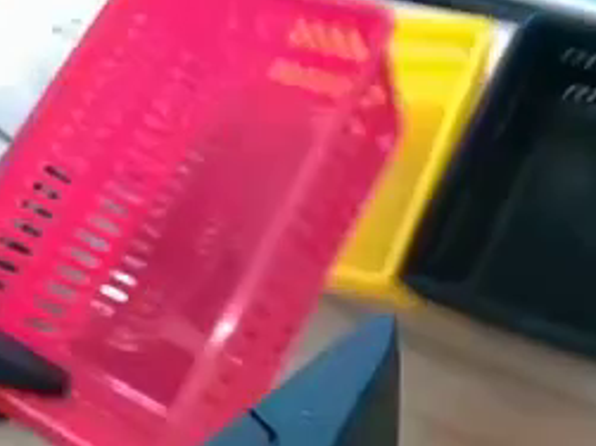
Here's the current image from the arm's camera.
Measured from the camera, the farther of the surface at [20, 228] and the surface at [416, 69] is the surface at [416, 69].
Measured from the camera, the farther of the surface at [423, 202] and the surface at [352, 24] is the surface at [423, 202].
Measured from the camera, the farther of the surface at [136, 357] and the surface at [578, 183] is the surface at [578, 183].
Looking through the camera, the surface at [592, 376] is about 15.1 inches away.
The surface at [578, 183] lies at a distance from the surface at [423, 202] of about 3.8 inches.
